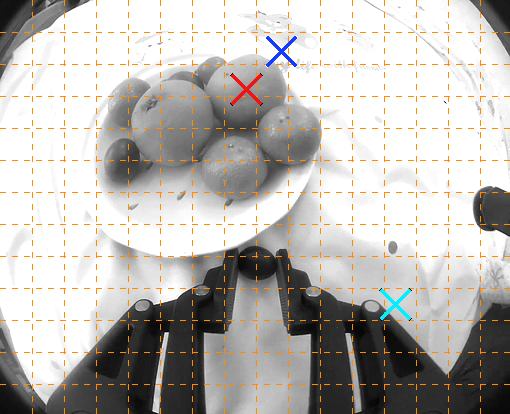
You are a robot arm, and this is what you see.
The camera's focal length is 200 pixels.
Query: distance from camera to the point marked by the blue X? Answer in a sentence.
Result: It's about 18.3 cm away.
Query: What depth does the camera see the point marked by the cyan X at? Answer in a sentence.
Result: The camera is 11.4 cm from the point marked by the cyan X.
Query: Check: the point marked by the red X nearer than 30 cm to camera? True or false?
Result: True.
